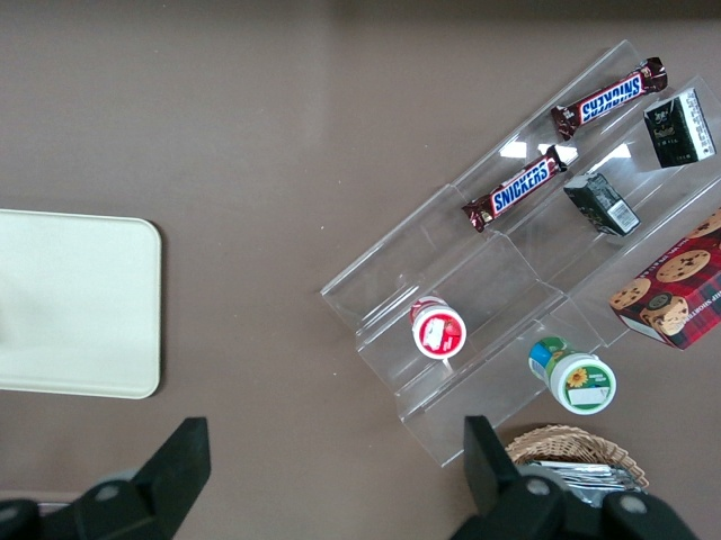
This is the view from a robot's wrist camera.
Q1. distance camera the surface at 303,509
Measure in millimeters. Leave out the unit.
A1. 661

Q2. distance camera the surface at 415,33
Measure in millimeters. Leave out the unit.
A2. 571

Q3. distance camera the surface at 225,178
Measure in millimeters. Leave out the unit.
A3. 603

